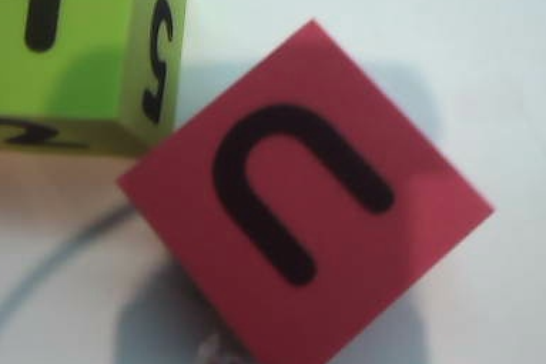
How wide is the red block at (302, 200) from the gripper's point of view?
Around 48mm.
